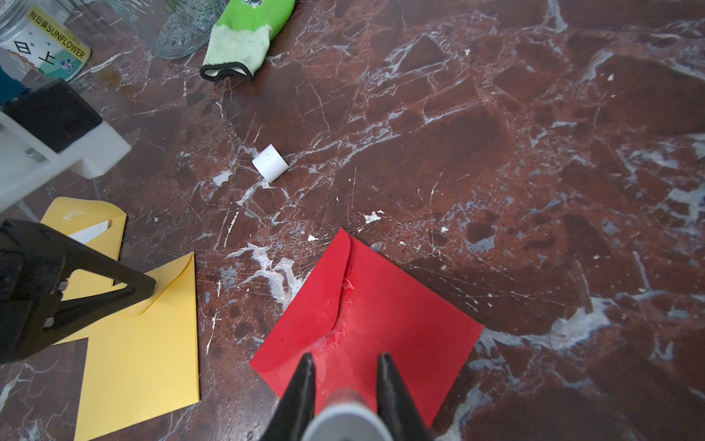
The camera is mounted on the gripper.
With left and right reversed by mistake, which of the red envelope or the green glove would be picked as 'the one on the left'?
the red envelope

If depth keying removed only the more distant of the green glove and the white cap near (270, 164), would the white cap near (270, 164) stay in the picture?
yes

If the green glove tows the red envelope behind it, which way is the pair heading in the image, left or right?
left

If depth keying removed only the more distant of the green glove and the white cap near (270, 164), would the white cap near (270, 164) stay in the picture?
yes

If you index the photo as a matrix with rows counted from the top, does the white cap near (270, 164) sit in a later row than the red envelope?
no

